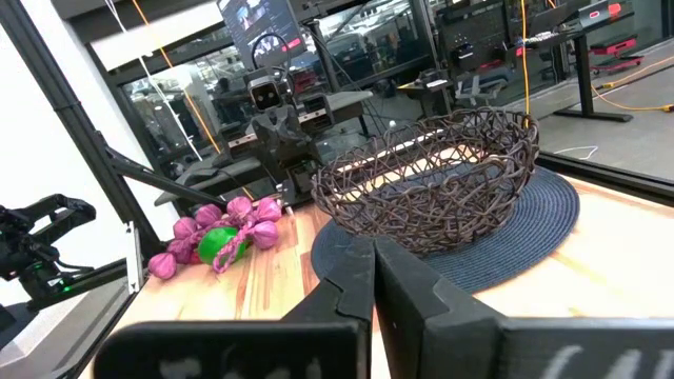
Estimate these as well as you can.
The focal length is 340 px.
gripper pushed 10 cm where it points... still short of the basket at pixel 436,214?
Yep
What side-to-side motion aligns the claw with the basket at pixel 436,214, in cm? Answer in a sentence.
With respect to the gripper tips, the lateral displacement of the basket at pixel 436,214 is 8.9 cm to the right.
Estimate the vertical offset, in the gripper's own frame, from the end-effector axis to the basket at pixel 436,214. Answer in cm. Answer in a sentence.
For the arm to point straight at the basket at pixel 436,214, its up/down shift in the gripper's own frame is 9.9 cm down.
